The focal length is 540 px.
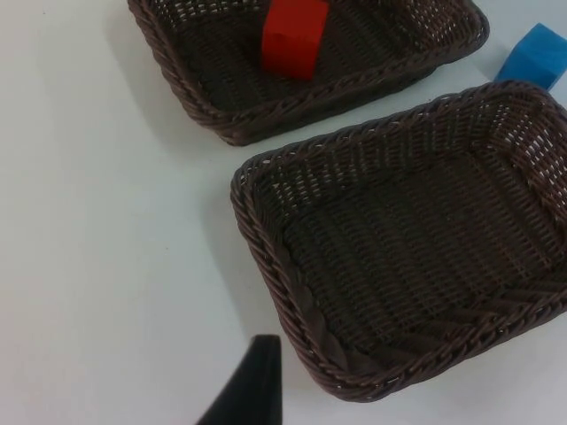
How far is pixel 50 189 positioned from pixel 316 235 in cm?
22.3

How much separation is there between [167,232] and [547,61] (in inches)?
14.91

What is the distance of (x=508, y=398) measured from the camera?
40.4 centimetres

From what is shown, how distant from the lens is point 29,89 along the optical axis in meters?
0.498

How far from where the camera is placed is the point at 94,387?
0.381m

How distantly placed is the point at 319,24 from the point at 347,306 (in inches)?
9.64

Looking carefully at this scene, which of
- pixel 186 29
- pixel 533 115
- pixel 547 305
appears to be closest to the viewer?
pixel 547 305

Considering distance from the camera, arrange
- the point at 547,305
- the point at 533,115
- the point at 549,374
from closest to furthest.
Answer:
the point at 547,305, the point at 549,374, the point at 533,115

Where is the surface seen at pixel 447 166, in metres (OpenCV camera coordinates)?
(0.143, -0.050, 0.485)

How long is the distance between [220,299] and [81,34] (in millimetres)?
308

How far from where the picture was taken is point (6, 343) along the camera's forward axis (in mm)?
389

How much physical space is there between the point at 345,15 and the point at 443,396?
379 millimetres

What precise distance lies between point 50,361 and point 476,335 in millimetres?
293

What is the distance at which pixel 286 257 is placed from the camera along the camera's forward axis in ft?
1.376

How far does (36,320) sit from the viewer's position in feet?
1.309

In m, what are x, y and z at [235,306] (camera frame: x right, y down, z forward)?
(-0.040, 0.065, 0.418)

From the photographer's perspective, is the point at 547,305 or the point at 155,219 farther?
the point at 155,219

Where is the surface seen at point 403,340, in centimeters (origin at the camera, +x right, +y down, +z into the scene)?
(8.5, 8.6, 39.9)

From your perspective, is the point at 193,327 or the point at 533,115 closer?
the point at 193,327

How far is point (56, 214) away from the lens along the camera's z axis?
1.446 feet

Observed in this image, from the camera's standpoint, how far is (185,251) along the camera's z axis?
0.436 m

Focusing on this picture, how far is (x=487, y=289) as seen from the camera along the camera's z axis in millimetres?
432

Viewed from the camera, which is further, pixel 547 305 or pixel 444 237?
pixel 444 237
